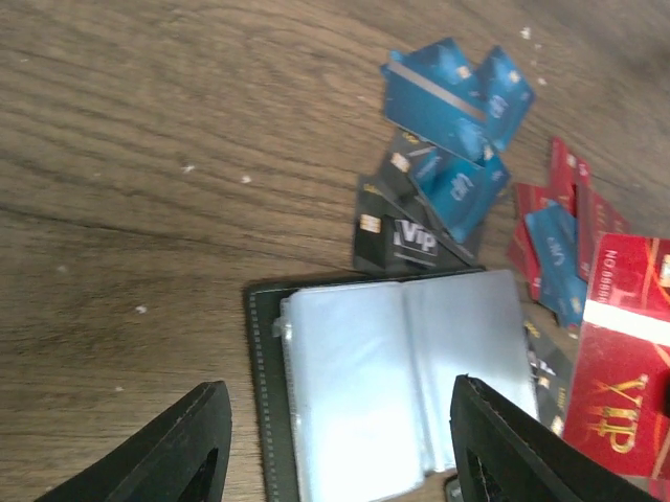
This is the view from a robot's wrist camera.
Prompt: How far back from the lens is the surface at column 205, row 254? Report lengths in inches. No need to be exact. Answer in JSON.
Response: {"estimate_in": 7}

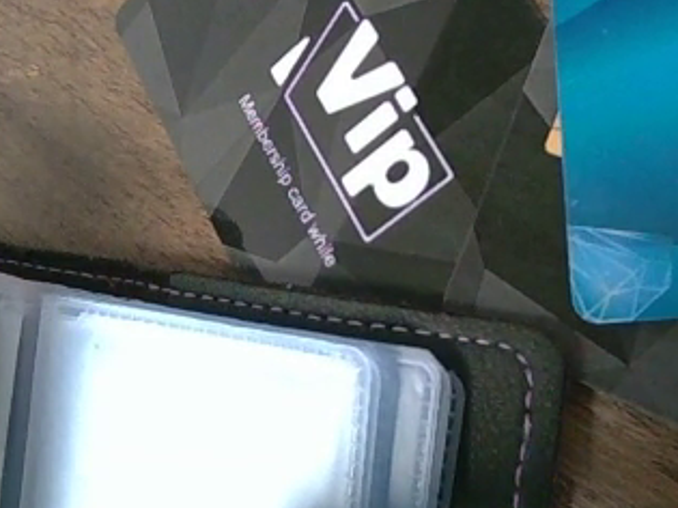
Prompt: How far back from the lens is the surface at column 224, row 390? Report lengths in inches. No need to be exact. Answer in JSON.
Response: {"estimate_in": 4}

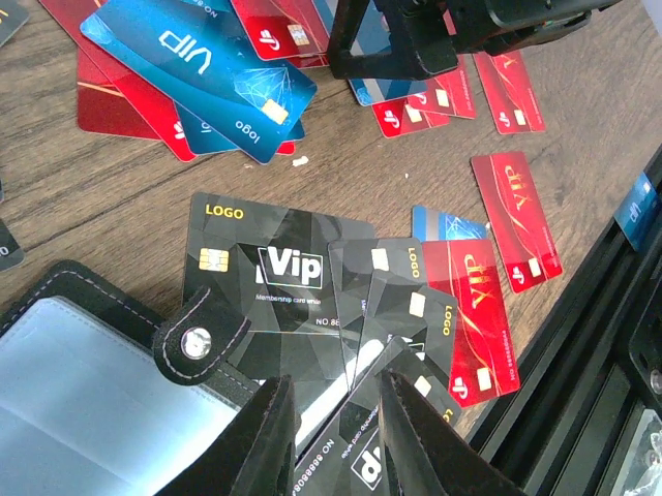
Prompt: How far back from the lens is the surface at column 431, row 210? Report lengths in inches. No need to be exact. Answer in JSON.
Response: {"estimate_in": 9}

